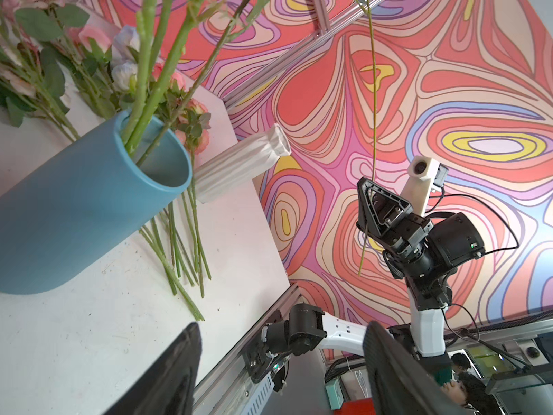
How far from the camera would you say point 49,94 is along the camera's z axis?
0.30m

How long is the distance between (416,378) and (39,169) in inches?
10.63

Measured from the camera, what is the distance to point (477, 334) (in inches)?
25.71

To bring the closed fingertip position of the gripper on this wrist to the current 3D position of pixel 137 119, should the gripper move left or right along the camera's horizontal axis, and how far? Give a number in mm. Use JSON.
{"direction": "left", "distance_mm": 101}

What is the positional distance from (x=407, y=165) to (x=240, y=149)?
540 mm

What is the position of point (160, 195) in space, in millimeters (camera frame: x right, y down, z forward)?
(-88, -9, 180)

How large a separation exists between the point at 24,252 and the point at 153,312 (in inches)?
7.81

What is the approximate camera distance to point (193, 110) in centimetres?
57.9

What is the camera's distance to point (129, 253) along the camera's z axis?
0.36 metres

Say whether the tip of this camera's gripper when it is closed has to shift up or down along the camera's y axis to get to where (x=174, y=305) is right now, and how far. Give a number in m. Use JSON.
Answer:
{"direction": "down", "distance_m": 0.105}

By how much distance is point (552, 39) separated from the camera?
1.930 ft

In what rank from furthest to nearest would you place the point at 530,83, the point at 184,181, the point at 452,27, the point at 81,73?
1. the point at 452,27
2. the point at 530,83
3. the point at 81,73
4. the point at 184,181

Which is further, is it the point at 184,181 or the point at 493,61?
the point at 493,61

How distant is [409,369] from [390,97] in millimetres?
837

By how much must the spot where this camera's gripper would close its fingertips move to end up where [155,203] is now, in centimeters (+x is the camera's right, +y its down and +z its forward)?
(-9.8, -5.2, 9.1)

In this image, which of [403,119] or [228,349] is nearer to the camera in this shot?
[228,349]

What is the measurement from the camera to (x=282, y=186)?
87.7 cm

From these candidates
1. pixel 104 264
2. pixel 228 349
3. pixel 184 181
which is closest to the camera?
pixel 184 181

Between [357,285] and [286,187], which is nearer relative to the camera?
[357,285]

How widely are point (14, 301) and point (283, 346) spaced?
1.423ft

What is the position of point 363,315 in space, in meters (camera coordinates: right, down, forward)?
(0.296, 0.341, 0.782)

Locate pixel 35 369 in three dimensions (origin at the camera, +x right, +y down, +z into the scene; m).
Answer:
(-0.238, 0.149, 0.238)

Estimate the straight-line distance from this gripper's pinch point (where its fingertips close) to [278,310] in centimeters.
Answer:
60.5

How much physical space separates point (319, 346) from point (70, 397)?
1.416 ft

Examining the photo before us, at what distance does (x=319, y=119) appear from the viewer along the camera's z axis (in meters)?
0.82

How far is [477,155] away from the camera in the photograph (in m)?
0.65

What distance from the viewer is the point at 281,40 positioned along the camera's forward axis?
79.3 cm
